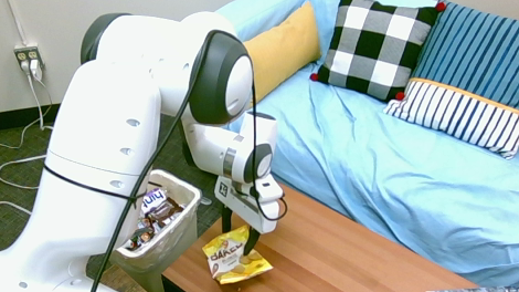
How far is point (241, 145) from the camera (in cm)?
87.0
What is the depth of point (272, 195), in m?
0.965
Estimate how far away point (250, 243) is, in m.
1.053
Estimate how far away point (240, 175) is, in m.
0.881
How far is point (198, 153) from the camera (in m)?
0.890
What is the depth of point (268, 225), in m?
0.985
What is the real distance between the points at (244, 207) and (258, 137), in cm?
20.2
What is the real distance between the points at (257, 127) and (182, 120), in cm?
18.4
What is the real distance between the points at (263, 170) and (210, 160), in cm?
11.2
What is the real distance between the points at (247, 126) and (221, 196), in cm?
24.5
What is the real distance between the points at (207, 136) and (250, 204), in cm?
21.2
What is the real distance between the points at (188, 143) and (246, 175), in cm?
13.5
